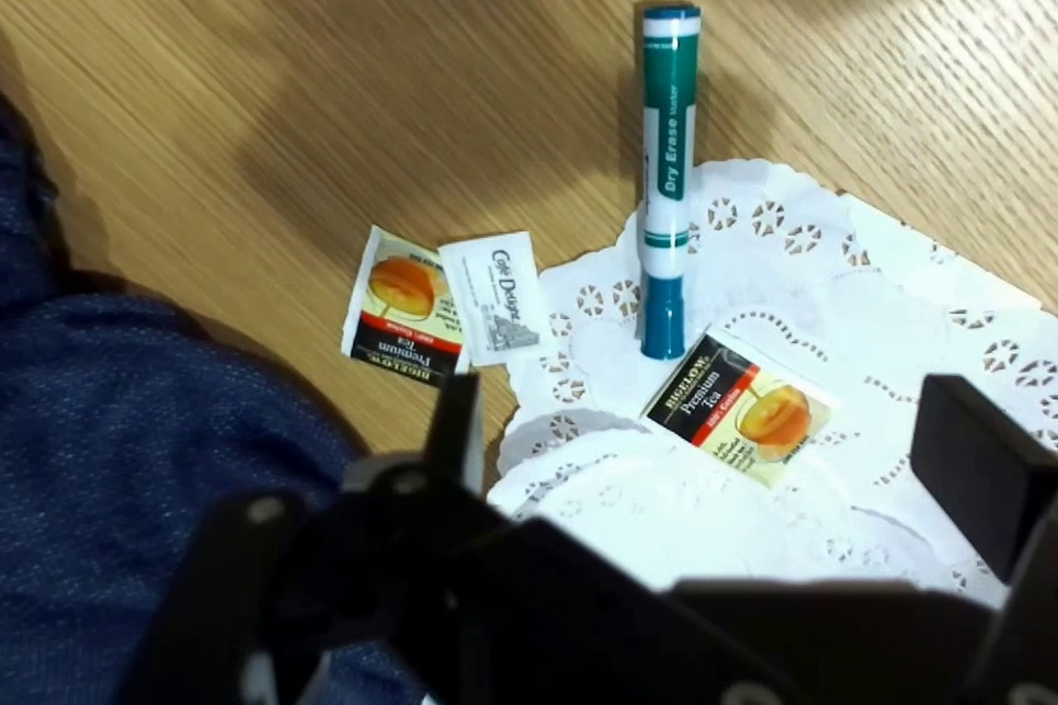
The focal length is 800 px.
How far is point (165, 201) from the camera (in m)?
0.348
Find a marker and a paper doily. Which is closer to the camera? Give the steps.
Marker: at (672, 21), depth ≈ 26.5 cm
Paper doily: at (862, 325), depth ≈ 31.4 cm
Depths: 26.5 < 31.4
Closer to the camera: marker
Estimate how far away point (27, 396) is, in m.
0.344
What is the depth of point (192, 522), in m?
0.356
